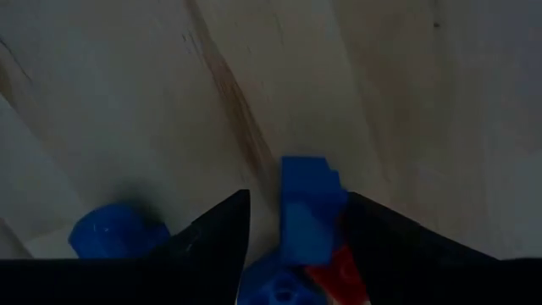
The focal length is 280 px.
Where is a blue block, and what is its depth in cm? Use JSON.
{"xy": [313, 194], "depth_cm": 10.1}
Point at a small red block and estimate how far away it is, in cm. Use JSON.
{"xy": [335, 276], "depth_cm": 11.8}
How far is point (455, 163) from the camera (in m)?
0.12
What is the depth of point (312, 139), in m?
0.12
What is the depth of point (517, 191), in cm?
12.1
